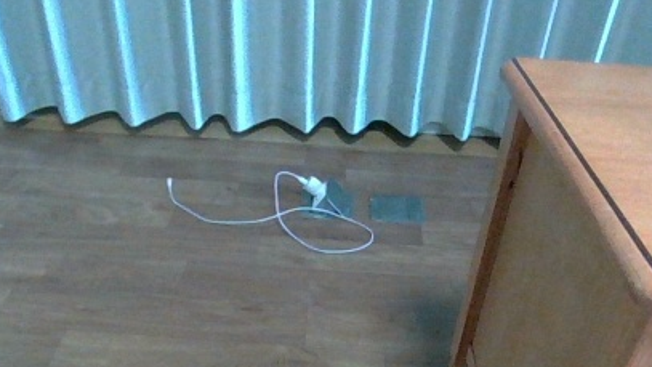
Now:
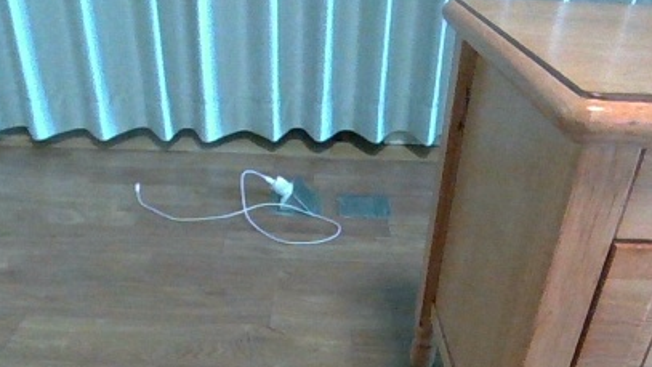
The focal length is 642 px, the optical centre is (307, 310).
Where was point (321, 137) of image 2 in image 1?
[353, 128]
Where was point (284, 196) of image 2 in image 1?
[316, 197]
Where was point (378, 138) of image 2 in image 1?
[412, 132]
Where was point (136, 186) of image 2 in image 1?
[168, 181]
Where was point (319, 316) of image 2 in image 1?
[353, 337]
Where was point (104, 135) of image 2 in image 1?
[135, 121]
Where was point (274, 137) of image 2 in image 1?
[306, 127]
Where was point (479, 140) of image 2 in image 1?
[532, 217]
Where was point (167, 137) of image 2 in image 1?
[197, 125]
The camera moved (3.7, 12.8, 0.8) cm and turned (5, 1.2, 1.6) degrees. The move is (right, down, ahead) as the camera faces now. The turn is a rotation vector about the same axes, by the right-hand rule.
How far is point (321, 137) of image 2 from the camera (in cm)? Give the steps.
Same point in image 1: (353, 128)
Lens distortion: small
Corrected for the turn = (353, 128) rotated by (-5, -1.2, -1.6) degrees = (334, 186)
Parallax in y = 186 - 137 = 49 px
Pixels from centre = 186 - 310 = -124 px
Depth = (focal length * move down - pixels from centre * move ahead) / parallax = (642 * 12.8 - (-124) * 0.8) / 49 = (8217.6 - (-99.2)) / 49 = 8316.8 / 49 = 169.7 cm
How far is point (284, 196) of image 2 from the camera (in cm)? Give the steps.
Same point in image 1: (316, 197)
Lens distortion: small
Corrected for the turn = (316, 197) rotated by (-5, -1.2, -1.6) degrees = (300, 254)
Parallax in y = 254 - 196 = 58 px
Pixels from centre = 254 - 310 = -56 px
Depth = (focal length * move down - pixels from centre * move ahead) / parallax = (642 * 12.8 - (-56) * 0.8) / 58 = (8217.6 - (-44.8)) / 58 = 8262.4 / 58 = 142.5 cm
